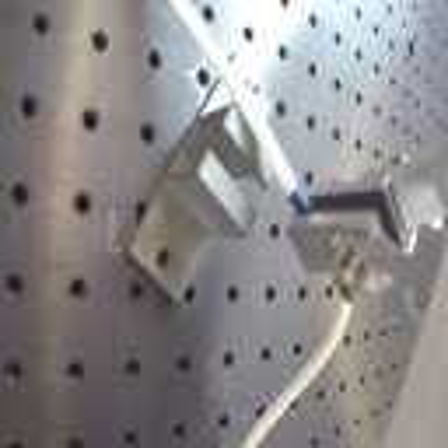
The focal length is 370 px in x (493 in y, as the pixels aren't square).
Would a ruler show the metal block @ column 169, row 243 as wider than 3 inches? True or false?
False.
